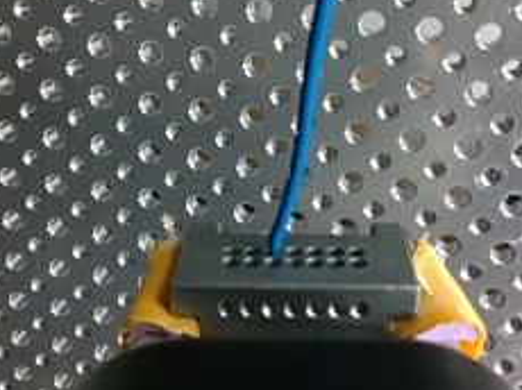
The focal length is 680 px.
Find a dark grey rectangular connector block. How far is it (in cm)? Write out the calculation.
Pixel: (330, 291)
Opposite edges: (173, 281), (416, 281)
Size in pixels = 416 − 173 = 243 px
Actual size ≈ 4.1 cm
Distance = focal length × actual size ÷ size in pixels = 680 × 4.1 ÷ 243 = 11.5 cm
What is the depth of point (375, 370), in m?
0.08
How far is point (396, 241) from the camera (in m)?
0.12
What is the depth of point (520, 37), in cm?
23.1
